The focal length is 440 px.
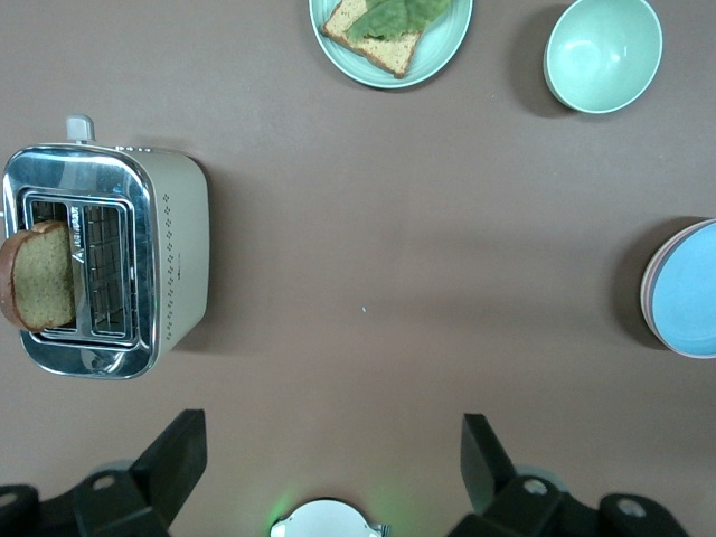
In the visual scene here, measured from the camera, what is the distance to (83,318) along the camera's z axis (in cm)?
46.2

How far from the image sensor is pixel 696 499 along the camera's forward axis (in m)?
0.71

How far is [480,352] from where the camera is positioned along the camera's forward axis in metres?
0.65

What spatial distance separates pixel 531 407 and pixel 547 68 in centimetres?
48.3

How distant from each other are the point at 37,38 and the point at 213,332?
445 millimetres

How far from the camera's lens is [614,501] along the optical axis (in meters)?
0.10

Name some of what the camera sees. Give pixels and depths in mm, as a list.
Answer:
- blue plate (687,293): 591 mm

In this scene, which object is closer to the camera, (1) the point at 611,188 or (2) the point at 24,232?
(2) the point at 24,232

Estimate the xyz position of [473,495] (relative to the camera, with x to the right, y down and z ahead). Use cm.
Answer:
(3.5, 6.9, 13.4)

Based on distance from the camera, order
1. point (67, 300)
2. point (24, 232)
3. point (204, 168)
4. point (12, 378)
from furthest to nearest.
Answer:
point (12, 378) > point (204, 168) > point (67, 300) > point (24, 232)

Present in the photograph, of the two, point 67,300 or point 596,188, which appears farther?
point 596,188

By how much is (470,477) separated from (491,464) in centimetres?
2.4

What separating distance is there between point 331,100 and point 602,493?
29.46 inches

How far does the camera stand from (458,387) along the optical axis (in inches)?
26.18

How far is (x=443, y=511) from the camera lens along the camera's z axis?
28.28 inches

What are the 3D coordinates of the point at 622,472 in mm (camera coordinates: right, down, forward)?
(424, 324, 698)

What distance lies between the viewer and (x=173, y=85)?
1.857ft

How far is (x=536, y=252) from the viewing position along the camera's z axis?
2.015 ft
